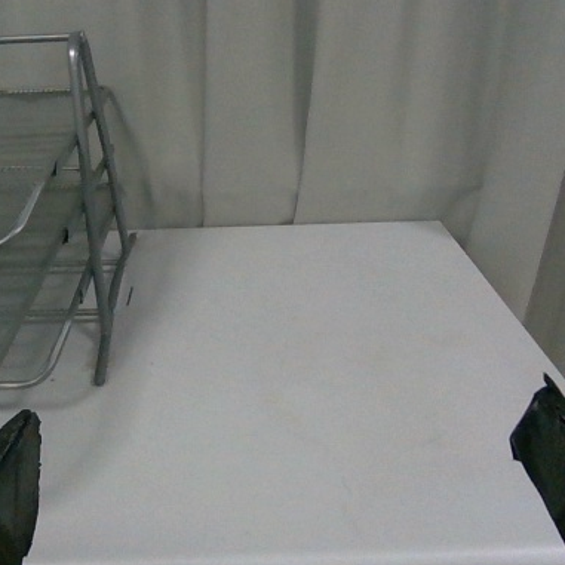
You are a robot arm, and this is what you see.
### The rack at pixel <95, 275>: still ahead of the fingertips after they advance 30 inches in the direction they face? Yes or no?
No

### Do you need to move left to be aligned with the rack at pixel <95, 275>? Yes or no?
Yes

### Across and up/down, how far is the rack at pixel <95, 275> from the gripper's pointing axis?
Left: 4.4 inches, then down: 7.4 inches

